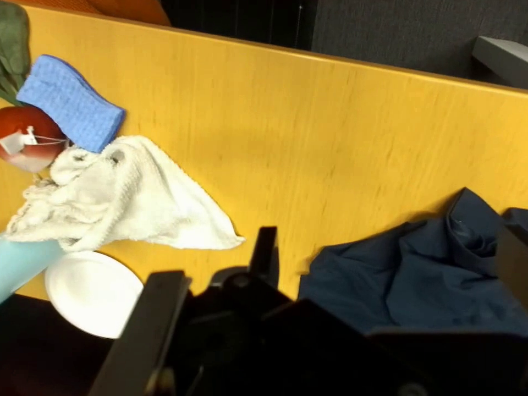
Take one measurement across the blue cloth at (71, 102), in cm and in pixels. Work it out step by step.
True size ≈ 5.8 cm
Opposite edges: (56, 122), (87, 83)
Apparent size = √((87 - 56)² + (122 - 83)²) = 50 px
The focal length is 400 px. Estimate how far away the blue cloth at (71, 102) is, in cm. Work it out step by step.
Depth = focal length · true size / apparent size = 400 · 5.8 / 50 = 46.4 cm
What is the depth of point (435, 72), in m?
1.156
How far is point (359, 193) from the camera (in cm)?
48.8
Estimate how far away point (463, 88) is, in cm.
41.7
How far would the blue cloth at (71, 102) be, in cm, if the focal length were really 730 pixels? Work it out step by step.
Depth = focal length · true size / apparent size = 730 · 5.8 / 50 = 84.7 cm
